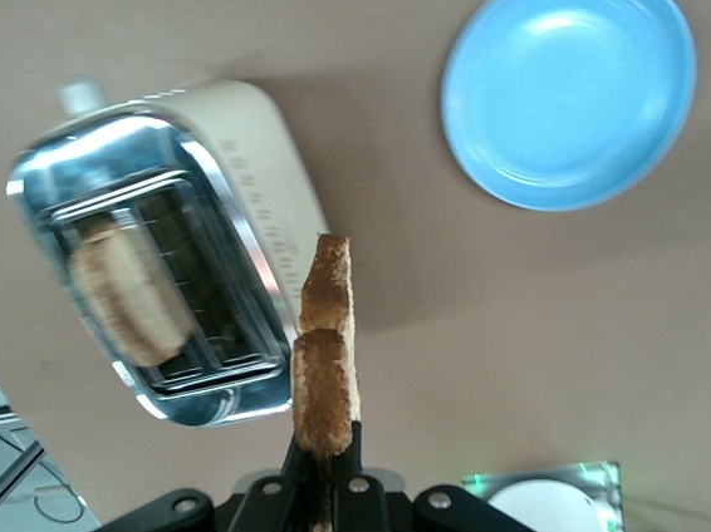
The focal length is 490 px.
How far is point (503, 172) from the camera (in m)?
0.451
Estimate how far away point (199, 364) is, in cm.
37.4
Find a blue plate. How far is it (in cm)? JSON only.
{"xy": [569, 83], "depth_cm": 41.6}
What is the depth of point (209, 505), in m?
0.112
